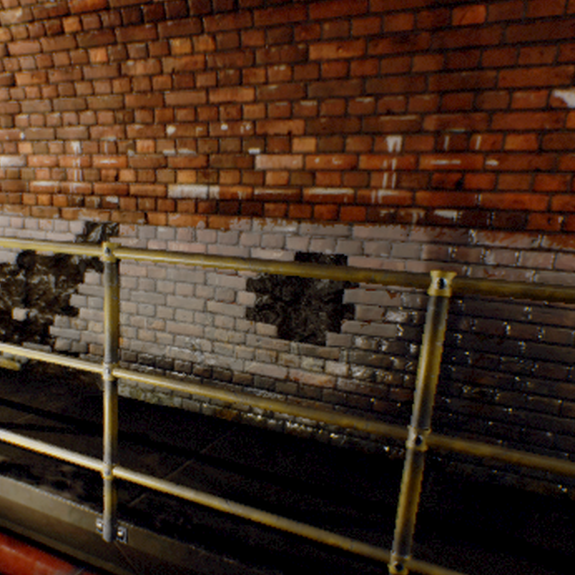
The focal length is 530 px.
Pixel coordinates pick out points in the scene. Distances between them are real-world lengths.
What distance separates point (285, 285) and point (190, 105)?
126 centimetres

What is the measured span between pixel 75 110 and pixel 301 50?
5.45 ft

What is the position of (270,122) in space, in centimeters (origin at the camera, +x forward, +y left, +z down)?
(325, 13, -95)

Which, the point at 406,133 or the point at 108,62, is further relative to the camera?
the point at 108,62

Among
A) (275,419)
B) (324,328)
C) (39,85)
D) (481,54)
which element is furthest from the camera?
(39,85)

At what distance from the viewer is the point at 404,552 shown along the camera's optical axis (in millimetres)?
1783

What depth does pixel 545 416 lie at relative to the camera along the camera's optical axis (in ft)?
9.65

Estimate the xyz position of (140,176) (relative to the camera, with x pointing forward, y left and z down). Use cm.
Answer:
(362, 102, -74)

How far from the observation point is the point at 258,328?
3.43 metres

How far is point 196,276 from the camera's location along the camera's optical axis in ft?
11.7

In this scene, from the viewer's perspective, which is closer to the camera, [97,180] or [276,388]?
[276,388]

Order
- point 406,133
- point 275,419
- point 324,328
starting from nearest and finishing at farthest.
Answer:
point 406,133 < point 324,328 < point 275,419

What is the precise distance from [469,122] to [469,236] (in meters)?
0.56

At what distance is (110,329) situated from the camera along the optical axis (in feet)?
6.97

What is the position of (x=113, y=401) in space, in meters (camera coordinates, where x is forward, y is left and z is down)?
(2.17, 0.75, 0.49)

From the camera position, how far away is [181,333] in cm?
366

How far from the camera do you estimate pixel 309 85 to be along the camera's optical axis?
10.3 ft

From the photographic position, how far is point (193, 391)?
2015mm

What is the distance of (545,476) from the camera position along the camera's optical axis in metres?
2.97

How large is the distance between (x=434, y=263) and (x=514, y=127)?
73 centimetres

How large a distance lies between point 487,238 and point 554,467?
156cm

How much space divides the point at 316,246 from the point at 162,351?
4.49 feet

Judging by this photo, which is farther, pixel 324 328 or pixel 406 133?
pixel 324 328
